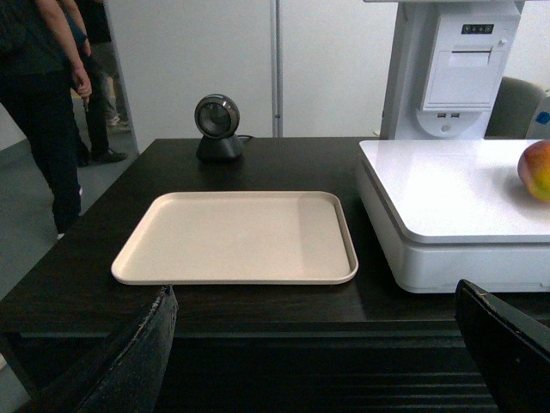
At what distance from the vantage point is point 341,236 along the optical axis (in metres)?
0.488

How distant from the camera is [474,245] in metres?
0.350

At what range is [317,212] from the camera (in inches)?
21.50

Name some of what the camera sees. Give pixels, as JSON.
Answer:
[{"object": "scale", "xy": [447, 198]}]

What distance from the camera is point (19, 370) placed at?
0.402m

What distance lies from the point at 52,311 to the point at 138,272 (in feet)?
0.317

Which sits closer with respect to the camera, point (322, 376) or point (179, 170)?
point (322, 376)

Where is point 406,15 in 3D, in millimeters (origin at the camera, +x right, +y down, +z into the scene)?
(205, -328, 570)

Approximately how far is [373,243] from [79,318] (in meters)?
0.365

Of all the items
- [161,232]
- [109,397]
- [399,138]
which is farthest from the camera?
[399,138]

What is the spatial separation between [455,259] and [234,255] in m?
0.262

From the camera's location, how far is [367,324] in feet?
1.193

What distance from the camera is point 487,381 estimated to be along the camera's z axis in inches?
3.39

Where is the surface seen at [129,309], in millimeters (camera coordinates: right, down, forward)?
(-170, 106, 380)

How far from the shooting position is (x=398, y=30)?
603mm

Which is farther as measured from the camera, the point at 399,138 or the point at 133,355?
the point at 399,138

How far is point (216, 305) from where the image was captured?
38.5 cm

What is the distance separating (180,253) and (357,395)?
28.2cm
